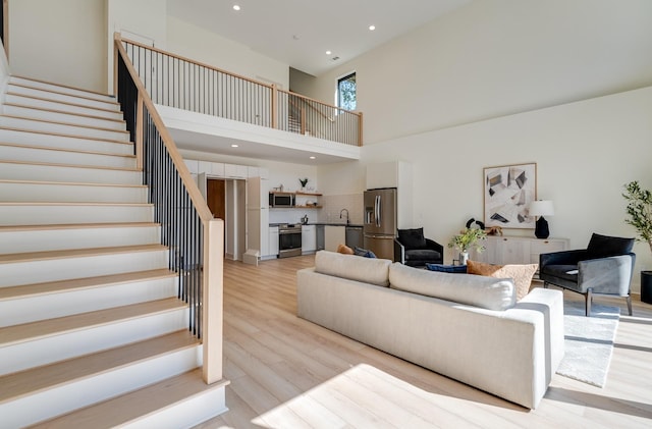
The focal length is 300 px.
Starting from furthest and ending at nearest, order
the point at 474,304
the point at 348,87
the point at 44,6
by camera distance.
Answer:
the point at 348,87
the point at 44,6
the point at 474,304

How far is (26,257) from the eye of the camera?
6.68ft

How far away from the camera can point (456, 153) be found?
6137 mm

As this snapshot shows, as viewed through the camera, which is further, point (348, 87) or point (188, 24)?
point (348, 87)

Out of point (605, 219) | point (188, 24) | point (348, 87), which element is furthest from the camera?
point (348, 87)

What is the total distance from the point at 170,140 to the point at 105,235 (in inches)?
38.9

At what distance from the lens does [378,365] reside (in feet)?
7.91

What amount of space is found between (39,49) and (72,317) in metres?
6.05

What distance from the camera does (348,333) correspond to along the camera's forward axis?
9.54 ft

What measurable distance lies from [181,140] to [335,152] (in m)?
3.43

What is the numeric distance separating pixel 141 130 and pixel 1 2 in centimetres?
260

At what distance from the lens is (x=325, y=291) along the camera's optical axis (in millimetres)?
3117

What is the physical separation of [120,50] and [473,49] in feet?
20.0

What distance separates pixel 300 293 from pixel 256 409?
1.59m

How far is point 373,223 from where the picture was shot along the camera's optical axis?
6.95m

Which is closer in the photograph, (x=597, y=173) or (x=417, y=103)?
(x=597, y=173)

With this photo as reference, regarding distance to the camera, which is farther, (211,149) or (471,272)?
(211,149)

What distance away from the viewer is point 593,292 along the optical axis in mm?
3369

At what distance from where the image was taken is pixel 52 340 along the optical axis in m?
1.67

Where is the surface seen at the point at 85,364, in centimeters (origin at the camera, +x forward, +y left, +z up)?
(167, 133, -83)

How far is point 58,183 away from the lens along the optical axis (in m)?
2.60

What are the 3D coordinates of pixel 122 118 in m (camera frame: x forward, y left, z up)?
(4.03, 2.72, 1.28)

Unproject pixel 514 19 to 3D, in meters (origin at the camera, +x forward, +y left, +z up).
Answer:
(5.46, -3.43, 3.53)
